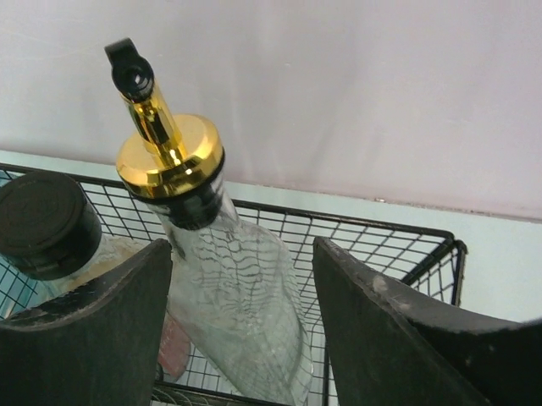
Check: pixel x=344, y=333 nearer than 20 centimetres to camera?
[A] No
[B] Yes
[B] Yes
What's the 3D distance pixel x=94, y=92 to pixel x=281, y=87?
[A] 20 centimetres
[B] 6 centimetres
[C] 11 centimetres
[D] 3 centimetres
[A] 20 centimetres
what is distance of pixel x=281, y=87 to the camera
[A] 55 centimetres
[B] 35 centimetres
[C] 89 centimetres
[B] 35 centimetres
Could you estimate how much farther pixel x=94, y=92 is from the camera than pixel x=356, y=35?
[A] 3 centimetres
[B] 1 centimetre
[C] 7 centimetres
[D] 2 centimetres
[C] 7 centimetres
